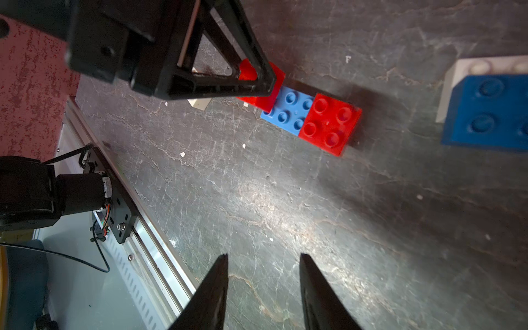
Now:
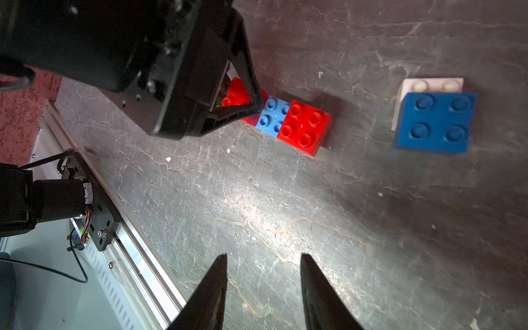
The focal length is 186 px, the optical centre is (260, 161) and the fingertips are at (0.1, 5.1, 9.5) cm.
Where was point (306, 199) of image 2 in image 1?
[330, 200]
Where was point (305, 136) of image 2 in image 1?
[333, 135]
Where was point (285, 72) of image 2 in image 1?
[306, 58]
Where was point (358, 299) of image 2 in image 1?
[389, 313]
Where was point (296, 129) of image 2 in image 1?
[321, 127]
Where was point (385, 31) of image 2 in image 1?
[430, 3]
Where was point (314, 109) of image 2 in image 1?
[343, 104]
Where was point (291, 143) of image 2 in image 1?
[315, 143]
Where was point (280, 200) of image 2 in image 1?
[301, 200]
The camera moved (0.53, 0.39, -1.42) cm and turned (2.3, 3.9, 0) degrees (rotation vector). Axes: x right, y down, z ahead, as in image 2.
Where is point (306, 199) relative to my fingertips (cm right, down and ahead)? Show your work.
Same point in image 1: (330, 200)
Lens distortion: small
Corrected for the turn = (330, 200) rotated by (-2.3, -3.9, 0) degrees = (316, 207)
Parallax in x = 316 - 306 = 10 px
Pixels from centre = 316 - 260 = 56 px
Depth = (focal length * move right - pixels from centre * move ahead) / parallax = (186 * 0.53 - 56 * (-1.42)) / 10 = (98.58 - (-79.52)) / 10 = 178.1 / 10 = 17.8 cm
Right of the camera ~ 4.4 cm
Down from the camera ~ 3.4 cm
From the fingertips = (right, down, depth) - fingertips = (4.4, 3.4, 17.8) - (0.1, 5.1, 9.5) = (4.3, -1.7, 8.3) cm
If I closed now, would that point be between the fingertips? no
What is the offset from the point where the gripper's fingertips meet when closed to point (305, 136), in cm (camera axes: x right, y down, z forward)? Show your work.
Same point in image 1: (333, 135)
Lens distortion: small
Corrected for the turn = (333, 135) rotated by (-2.3, -3.9, 0) degrees = (318, 143)
Parallax in x = 318 - 305 = 13 px
Pixels from centre = 318 - 260 = 58 px
Depth = (focal length * move right - pixels from centre * move ahead) / parallax = (186 * 0.53 - 58 * (-1.42)) / 13 = (98.58 - (-82.36)) / 13 = 180.94 / 13 = 13.9 cm
Right of the camera = (x - centre x) * depth / focal length = (305 - 260) * 13.9 / 186 = 3.4 cm
Down from the camera = (y - centre y) * depth / focal length = (136 - 161) * 13.9 / 186 = -1.9 cm
From the fingertips = (right, down, depth) - fingertips = (3.4, -1.9, 13.9) - (0.1, 5.1, 9.5) = (3.3, -7.0, 4.4) cm
If I closed now, would that point be between the fingertips? no
